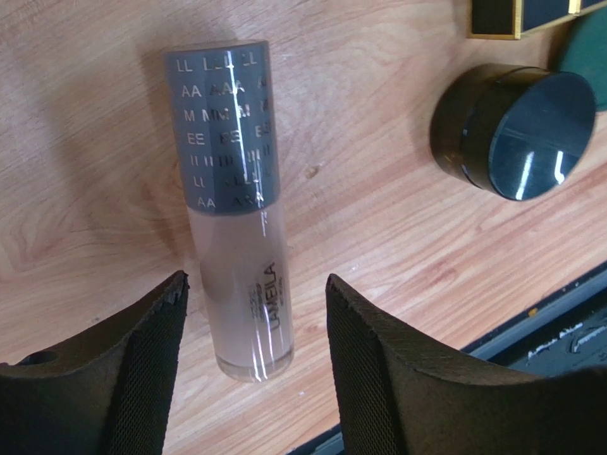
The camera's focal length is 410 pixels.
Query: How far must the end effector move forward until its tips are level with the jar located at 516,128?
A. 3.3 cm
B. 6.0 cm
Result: A.
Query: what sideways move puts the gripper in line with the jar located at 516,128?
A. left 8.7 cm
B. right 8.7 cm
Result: B.
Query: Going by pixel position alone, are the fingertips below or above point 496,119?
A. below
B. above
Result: A.
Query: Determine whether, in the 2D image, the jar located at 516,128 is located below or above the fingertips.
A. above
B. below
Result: A.
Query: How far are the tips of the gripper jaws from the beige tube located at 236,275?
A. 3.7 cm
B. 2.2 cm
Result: B.
